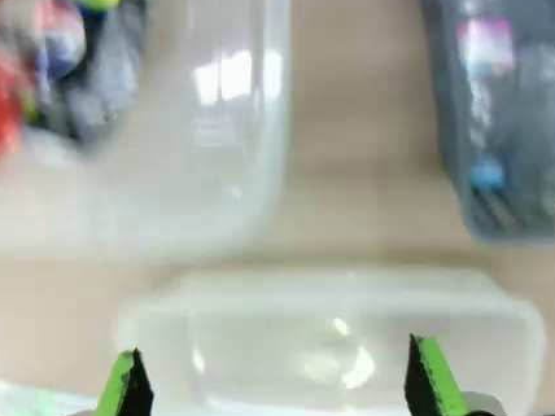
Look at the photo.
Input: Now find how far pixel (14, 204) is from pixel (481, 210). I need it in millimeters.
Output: It's about 427 millimeters.
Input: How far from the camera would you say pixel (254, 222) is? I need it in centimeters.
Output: Approximately 40.4 centimeters.
